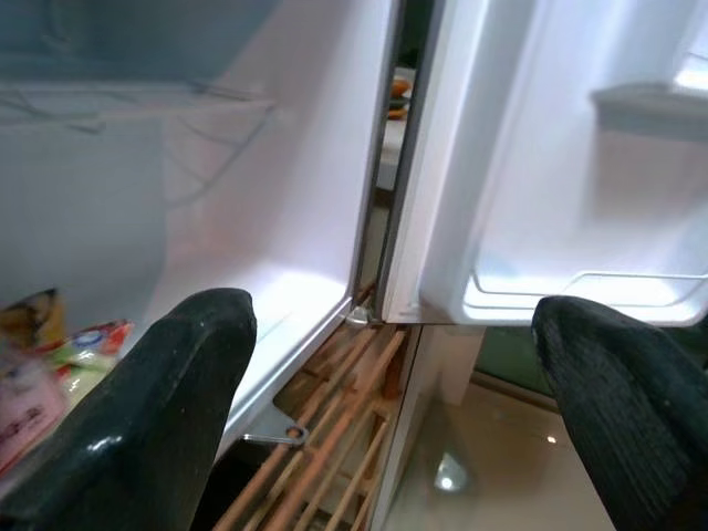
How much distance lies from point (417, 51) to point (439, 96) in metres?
0.04

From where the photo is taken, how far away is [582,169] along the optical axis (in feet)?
1.45

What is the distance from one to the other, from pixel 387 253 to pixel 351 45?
0.19 m

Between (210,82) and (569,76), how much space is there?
33.3cm

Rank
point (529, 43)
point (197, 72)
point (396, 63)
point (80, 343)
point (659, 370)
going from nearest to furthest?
1. point (659, 370)
2. point (80, 343)
3. point (529, 43)
4. point (396, 63)
5. point (197, 72)

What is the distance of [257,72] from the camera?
0.42m

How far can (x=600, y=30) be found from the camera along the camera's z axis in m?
0.37

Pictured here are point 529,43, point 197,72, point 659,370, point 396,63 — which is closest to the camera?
point 659,370

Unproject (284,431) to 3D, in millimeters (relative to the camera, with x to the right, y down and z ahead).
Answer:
(-56, 129, 348)

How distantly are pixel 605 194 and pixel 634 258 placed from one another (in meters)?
0.11

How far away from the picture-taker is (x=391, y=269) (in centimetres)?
46.5

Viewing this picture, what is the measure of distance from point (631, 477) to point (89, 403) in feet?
0.26

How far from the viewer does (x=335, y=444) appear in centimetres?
36.2

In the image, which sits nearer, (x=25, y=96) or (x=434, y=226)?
(x=25, y=96)

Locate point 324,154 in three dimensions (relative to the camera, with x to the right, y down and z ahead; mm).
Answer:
(-32, -105, 432)

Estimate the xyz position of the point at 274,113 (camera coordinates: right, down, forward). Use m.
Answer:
(-0.080, -0.145, 0.433)

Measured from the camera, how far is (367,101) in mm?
395

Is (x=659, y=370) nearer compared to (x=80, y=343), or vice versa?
(x=659, y=370)

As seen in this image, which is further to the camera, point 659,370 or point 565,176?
point 565,176

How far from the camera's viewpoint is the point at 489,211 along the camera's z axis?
0.38m

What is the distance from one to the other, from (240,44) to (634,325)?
0.43 m

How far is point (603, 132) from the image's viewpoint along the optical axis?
424 millimetres

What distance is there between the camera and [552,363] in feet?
0.31
